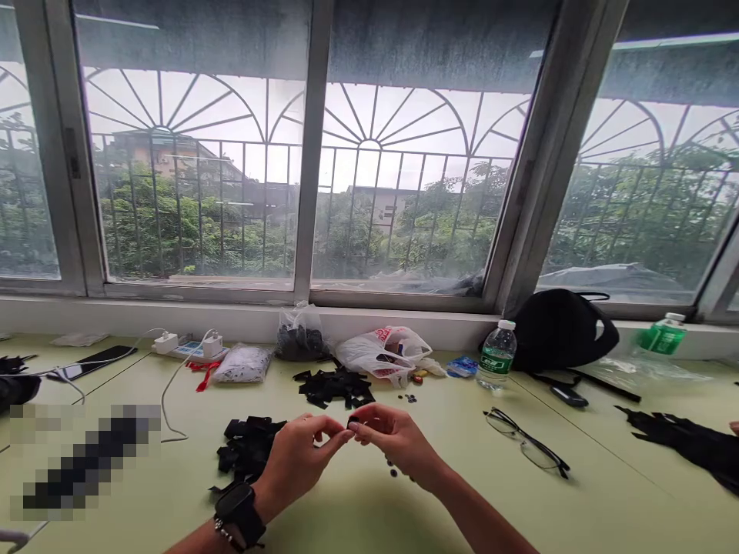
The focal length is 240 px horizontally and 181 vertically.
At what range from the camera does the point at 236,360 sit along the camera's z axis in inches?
22.09

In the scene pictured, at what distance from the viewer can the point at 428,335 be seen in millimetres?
876

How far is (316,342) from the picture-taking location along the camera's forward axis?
66.7 cm

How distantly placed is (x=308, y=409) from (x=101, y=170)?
8990 mm

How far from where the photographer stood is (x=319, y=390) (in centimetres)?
53.6

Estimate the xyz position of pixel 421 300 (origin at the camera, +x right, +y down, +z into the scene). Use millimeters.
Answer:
(186, 113, 956)

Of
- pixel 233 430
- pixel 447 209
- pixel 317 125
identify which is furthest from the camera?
pixel 447 209

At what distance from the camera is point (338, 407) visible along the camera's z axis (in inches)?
20.03

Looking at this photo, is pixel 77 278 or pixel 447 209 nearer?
pixel 77 278

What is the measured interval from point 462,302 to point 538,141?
2.268ft

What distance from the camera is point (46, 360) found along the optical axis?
0.47 meters

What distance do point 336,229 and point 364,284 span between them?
591.7 cm

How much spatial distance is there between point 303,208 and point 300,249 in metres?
0.17

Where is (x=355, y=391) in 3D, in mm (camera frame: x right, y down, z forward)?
(-36, 347, 566)

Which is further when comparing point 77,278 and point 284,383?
point 77,278

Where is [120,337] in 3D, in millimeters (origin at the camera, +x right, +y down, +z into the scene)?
(-810, 263, 659)

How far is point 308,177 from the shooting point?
0.67 m

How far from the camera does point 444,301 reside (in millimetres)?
974

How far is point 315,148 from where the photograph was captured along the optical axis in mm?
643

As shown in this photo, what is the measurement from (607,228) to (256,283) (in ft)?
7.85

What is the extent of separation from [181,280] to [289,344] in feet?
2.57

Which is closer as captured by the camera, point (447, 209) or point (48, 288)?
point (48, 288)

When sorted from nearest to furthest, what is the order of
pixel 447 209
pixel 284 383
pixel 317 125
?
pixel 284 383 → pixel 317 125 → pixel 447 209
